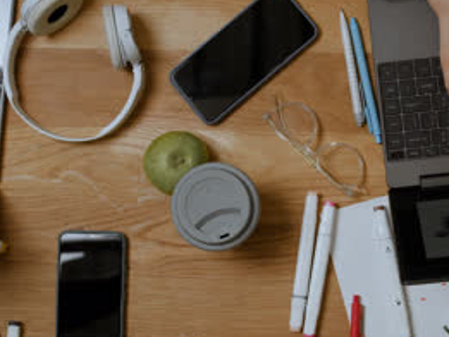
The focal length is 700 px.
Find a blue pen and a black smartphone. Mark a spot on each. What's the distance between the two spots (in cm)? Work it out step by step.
Blue pen: at (365, 81), depth ~ 75.2 cm
Black smartphone: at (90, 305), depth ~ 73.8 cm
Difference across the image ~ 37.5 cm
Depth difference = 75.2 - 73.8 = 1.4 cm
Straight-line distance = sqrt(difference across the image**2 + depth difference**2) = sqrt(37.5**2 + 1.4**2) = 37.5 cm
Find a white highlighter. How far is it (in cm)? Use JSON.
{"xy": [303, 263], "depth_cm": 73.9}
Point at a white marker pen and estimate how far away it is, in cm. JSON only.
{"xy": [391, 275], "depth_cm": 73.4}
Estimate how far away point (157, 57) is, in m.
0.767
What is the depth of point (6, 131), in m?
0.761
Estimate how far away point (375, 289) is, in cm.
73.9
